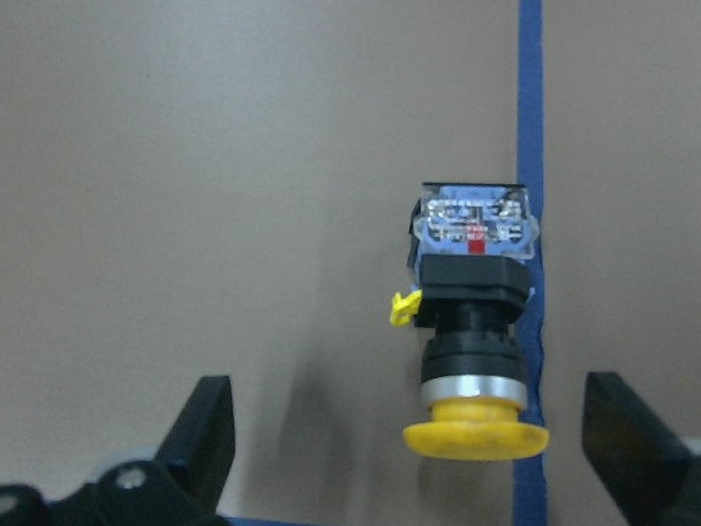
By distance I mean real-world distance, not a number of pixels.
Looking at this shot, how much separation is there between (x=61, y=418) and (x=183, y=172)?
0.091 m

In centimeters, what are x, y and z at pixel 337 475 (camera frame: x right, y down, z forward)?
(-0.4, 6.2, 17.3)

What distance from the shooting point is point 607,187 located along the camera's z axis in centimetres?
20.9

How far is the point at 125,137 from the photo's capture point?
0.220 m

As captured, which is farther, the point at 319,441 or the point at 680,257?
the point at 680,257

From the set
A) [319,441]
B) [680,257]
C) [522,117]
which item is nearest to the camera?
[319,441]

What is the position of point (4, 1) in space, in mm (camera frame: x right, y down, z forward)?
(-147, -111, 248)

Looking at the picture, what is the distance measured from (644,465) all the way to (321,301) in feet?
0.357

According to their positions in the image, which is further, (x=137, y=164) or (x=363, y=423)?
(x=137, y=164)

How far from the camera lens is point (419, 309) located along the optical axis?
178mm

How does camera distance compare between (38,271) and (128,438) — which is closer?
(128,438)

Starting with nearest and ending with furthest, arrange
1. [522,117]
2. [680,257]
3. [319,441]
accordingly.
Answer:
1. [319,441]
2. [680,257]
3. [522,117]

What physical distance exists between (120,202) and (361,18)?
12.2 centimetres

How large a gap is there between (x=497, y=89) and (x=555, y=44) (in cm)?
3.4

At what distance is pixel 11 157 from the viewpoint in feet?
0.715

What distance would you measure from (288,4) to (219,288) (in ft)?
0.422

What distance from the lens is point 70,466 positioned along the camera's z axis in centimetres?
17.5

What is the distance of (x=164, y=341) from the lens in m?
0.189

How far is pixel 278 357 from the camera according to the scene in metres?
0.187

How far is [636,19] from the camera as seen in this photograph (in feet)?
0.786

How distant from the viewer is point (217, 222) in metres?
0.206

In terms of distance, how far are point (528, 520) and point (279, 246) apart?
11.5 centimetres

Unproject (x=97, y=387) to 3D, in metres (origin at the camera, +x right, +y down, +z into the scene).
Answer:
(-0.079, 0.039, 0.184)
